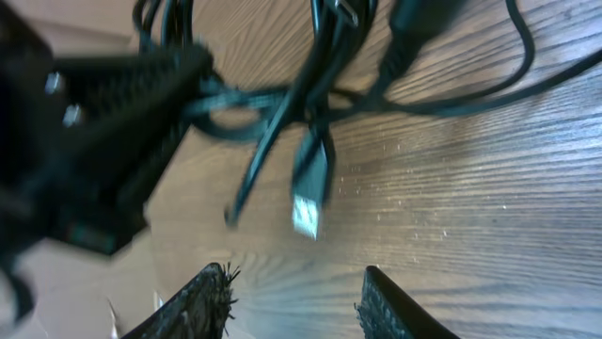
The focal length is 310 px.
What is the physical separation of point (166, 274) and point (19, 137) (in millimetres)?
746

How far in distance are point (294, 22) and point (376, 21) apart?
10.2 cm

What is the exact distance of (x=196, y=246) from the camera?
57.8 cm

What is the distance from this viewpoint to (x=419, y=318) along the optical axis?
0.204 feet

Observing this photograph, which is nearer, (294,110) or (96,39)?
(294,110)

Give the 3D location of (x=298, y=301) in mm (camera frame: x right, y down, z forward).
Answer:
(0, 152, 345)

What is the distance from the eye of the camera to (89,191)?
4.44 inches

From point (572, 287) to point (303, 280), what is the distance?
0.23 metres

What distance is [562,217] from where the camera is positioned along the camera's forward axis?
0.16m

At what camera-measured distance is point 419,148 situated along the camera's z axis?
0.722ft

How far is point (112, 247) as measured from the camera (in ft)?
0.47

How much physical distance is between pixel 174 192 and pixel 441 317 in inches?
22.09

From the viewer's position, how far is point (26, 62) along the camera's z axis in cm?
11.8

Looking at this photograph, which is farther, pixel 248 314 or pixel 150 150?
pixel 248 314

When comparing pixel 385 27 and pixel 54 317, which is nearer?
pixel 385 27

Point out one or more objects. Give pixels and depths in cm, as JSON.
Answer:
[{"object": "dangling silvery plug", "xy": [308, 212], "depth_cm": 12.2}]

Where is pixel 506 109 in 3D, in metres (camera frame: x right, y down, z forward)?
(0.122, -0.034, 0.177)

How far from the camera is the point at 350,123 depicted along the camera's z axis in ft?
0.87
